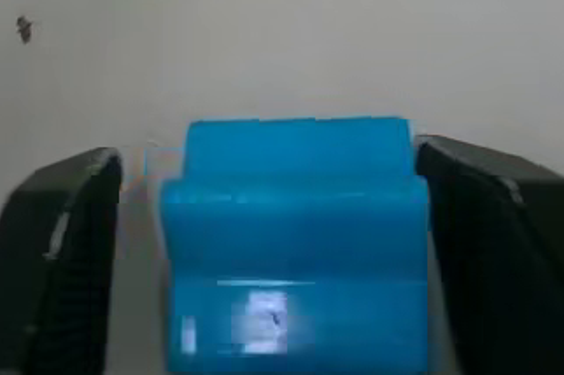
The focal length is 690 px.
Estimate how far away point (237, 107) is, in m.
0.12
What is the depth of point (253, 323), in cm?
8.5
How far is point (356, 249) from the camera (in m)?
0.08
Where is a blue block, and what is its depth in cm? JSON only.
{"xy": [295, 219], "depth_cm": 8.2}
